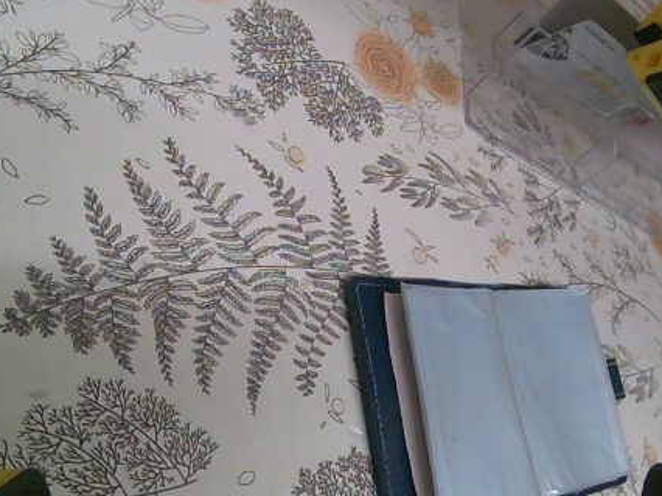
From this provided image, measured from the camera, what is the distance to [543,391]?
0.912 feet

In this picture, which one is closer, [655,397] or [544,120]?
[655,397]

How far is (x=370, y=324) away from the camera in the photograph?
23.8cm

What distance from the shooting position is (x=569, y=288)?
0.340 meters

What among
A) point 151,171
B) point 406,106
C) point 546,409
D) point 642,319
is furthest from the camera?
point 642,319

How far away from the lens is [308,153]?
261 millimetres

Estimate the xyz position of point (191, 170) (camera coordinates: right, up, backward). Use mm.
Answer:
(-51, 28, -224)

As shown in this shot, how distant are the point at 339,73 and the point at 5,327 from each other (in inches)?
7.43

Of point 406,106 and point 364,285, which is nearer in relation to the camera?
point 364,285

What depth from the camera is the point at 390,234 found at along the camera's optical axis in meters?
0.273

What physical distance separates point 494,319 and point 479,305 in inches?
0.42

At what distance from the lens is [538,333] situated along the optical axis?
0.294 metres

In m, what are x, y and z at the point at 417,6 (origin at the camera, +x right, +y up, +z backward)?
(0.050, 0.139, -0.355)

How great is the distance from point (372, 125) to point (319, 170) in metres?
0.047

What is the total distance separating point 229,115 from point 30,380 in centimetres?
12.5

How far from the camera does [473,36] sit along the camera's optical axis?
38.1 centimetres

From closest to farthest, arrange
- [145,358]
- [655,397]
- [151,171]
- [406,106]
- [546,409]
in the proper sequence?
1. [145,358]
2. [151,171]
3. [546,409]
4. [406,106]
5. [655,397]

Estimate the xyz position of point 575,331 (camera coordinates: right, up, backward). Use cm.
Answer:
(12.7, -4.3, -31.0)

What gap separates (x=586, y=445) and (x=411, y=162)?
16.1cm

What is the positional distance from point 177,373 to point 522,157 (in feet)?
0.835

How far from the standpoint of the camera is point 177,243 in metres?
0.209

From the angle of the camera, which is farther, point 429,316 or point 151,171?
point 429,316

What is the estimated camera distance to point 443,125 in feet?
1.075
